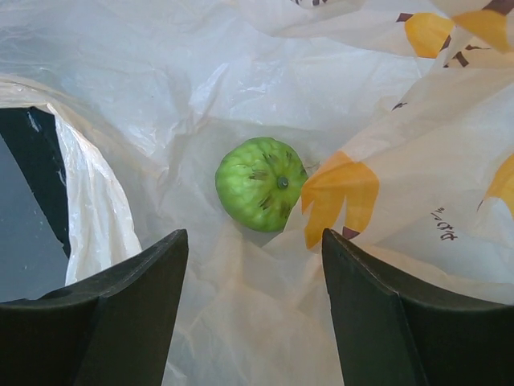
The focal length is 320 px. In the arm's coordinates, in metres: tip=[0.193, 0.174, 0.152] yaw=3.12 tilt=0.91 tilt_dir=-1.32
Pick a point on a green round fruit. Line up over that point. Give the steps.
Green round fruit: at (261, 177)
Spot straight below the gripper: (305, 217)
Error right in the picture: about -0.025 m
Error up in the picture: about 0.032 m
Picture right, in the arm's axes = (cos(yaw), sin(yaw)) = (cos(3.12), sin(3.12)) = (-1.000, 0.022)
Picture up, in the arm's axes = (-sin(yaw), cos(yaw)) = (-0.022, -1.000)
Move = error right * picture right + error up * picture up = -0.025 * (-1.000, 0.022) + 0.032 * (-0.022, -1.000) = (0.024, -0.033) m
Goal = tip + move = (0.193, 0.174) + (0.024, -0.033) = (0.217, 0.141) m
Distance to move = sqrt(0.024^2 + (-0.033)^2) = 0.041 m
Already lined up (within 0.02 m)? 0.041 >= 0.02, so no
